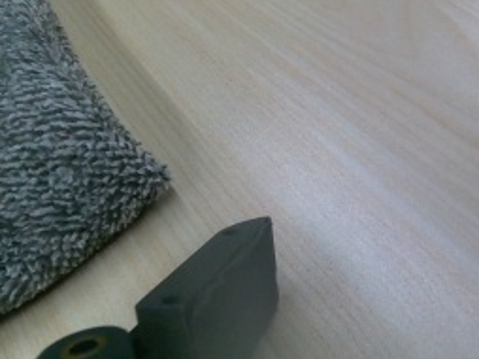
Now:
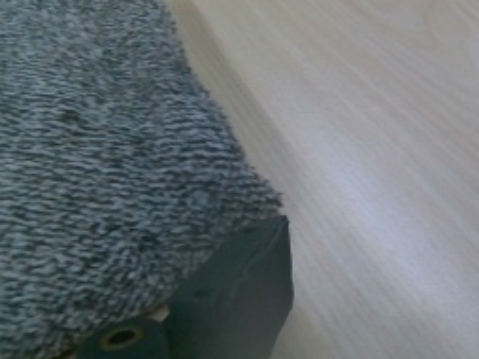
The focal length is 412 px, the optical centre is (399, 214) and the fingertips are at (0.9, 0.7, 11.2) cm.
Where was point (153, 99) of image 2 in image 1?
[9, 74]
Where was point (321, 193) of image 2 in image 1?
[220, 166]
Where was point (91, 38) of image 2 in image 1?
out of view
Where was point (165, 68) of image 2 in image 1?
[16, 38]
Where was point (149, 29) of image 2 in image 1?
[8, 0]
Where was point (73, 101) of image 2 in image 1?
out of view
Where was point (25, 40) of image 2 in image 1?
out of view
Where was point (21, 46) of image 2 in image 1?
out of view
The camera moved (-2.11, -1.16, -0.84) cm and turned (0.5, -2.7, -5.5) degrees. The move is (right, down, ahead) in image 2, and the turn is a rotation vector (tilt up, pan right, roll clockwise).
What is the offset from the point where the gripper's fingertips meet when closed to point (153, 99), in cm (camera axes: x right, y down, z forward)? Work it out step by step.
In image 1: (9, 74)
Lens distortion: small
Without the rotation = (9, 74) rotated by (-0.5, 2.7, 5.5) degrees = (59, 49)
Shift in x = 59 - 153 = -94 px
Pixels from centre = 59 - 399 = -340 px
Depth = (focal length * move right - pixels from centre * move ahead) / shift = (412 * (-2.11) - (-340) * (-0.84)) / (-94) = (-869.32 - 285.6) / (-94) = -1154.92 / (-94) = 12.3 cm
Right of the camera = (x - centre x) * depth / focal length = (153 - 399) * 12.3 / 412 = -7.3 cm
Down from the camera = (y - centre y) * depth / focal length = (99 - 214) * 12.3 / 412 = -3.4 cm
Offset = (right, down, depth) - fingertips = (-7.3, -3.4, 12.3) - (0.9, 0.7, 11.2) = (-8.2, -4.1, 1.1) cm
If I closed now, would that point be between the fingertips? no
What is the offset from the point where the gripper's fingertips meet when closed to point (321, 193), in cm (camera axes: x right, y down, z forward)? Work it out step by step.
In image 1: (220, 166)
Lens distortion: small
Without the rotation = (220, 166) rotated by (-0.5, 2.7, 5.5) degrees = (248, 155)
Shift in x = 248 - 321 = -73 px
Pixels from centre = 248 - 399 = -151 px
Depth = (focal length * move right - pixels from centre * move ahead) / shift = (412 * (-2.11) - (-151) * (-0.84)) / (-73) = (-869.32 - 126.84) / (-73) = -996.16 / (-73) = 13.6 cm
Right of the camera = (x - centre x) * depth / focal length = (321 - 399) * 13.6 / 412 = -2.6 cm
Down from the camera = (y - centre y) * depth / focal length = (193 - 214) * 13.6 / 412 = -0.7 cm
Offset = (right, down, depth) - fingertips = (-2.6, -0.7, 13.6) - (0.9, 0.7, 11.2) = (-3.5, -1.4, 2.4) cm
If I closed now, would that point be between the fingertips? no
